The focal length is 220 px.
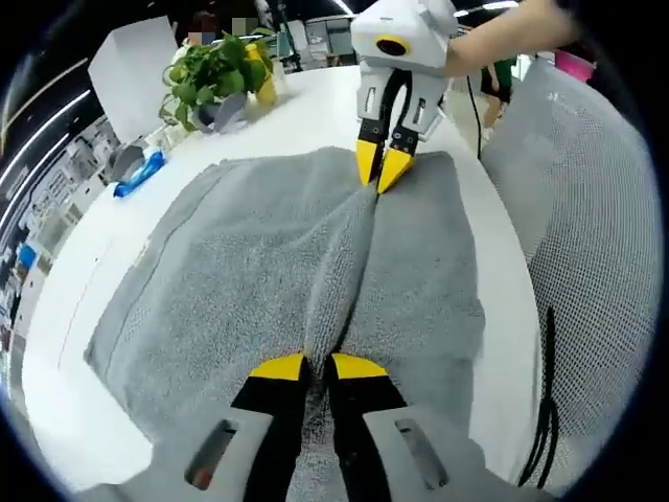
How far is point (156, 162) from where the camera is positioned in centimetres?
39.3

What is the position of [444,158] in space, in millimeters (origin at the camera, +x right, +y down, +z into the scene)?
(146, -119, 229)

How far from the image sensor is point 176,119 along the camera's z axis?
426 millimetres

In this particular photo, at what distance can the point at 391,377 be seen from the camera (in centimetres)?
10.1

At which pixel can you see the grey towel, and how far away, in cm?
[230,261], 16.3 cm

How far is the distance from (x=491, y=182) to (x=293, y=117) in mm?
400

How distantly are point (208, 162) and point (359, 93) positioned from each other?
297mm

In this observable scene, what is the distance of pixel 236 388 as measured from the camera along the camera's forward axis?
104 mm

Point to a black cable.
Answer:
(546, 418)

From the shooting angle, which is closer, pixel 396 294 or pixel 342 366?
pixel 342 366

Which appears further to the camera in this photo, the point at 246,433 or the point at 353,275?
the point at 353,275

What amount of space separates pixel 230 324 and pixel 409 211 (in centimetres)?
16.1

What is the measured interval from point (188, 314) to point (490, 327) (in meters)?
0.218

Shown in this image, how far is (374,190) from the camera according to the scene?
0.199 metres

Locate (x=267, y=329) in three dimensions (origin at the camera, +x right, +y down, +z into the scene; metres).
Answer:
(-0.037, 0.047, 0.127)

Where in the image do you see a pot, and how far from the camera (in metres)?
(230, 111), 0.389 metres

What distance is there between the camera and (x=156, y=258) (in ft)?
0.594

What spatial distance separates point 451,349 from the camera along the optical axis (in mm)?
105

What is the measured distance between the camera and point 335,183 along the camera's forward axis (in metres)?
0.213

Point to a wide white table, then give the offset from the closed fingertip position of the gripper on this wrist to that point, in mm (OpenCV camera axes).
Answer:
(303, 99), offset (-65, -487, 389)

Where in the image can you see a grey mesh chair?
(596, 261)

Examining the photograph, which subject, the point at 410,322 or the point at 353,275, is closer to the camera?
the point at 410,322
